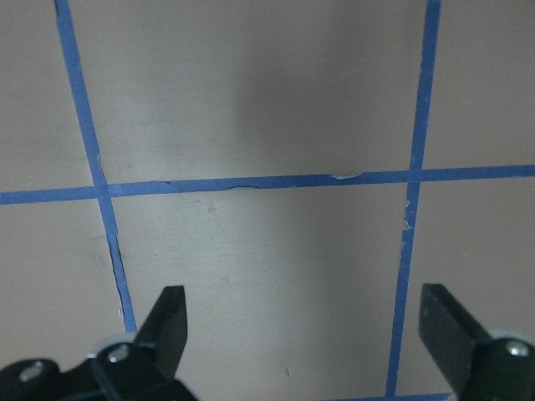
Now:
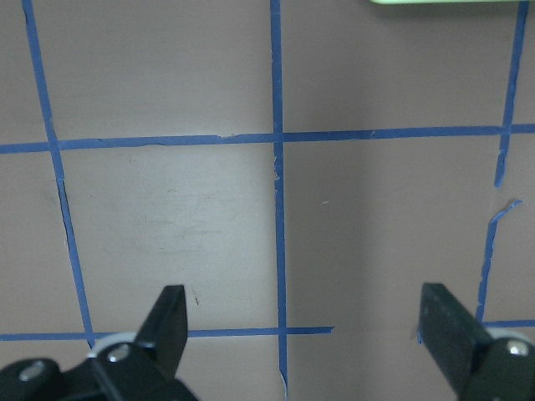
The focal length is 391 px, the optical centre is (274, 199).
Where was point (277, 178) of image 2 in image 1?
[408, 227]
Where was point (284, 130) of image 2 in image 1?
[425, 166]
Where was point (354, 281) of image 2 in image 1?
hidden
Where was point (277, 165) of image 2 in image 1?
[409, 212]
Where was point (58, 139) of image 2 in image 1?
[109, 183]
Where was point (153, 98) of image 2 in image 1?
[245, 127]
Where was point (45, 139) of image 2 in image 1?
[90, 183]
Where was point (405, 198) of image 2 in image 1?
out of view
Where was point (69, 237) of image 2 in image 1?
[125, 305]
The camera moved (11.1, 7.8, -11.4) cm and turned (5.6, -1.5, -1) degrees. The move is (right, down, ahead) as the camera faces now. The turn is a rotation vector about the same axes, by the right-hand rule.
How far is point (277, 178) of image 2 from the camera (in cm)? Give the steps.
Match in image 1: (408, 227)
Lens distortion: small
Without the rotation = (408, 227) rotated by (-5.6, 1.5, 1) degrees = (420, 269)
Parallax in x = 420 - 277 = 143 px
Pixels from centre = 420 - 274 = 146 px
Depth = (focal length * move right - pixels from centre * move ahead) / parallax = (391 * 11.1 - 146 * (-11.4)) / 143 = (4340.1 - (-1664.4)) / 143 = 6004.5 / 143 = 42.0 cm
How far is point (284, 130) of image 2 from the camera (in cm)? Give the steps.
Match in image 1: (425, 166)
Lens distortion: small
Without the rotation = (425, 166) rotated by (-5.6, 1.5, 1) degrees = (437, 207)
Parallax in x = 437 - 284 = 153 px
Pixels from centre = 437 - 274 = 163 px
Depth = (focal length * move right - pixels from centre * move ahead) / parallax = (391 * 11.1 - 163 * (-11.4)) / 153 = (4340.1 - (-1858.2)) / 153 = 6198.3 / 153 = 40.5 cm
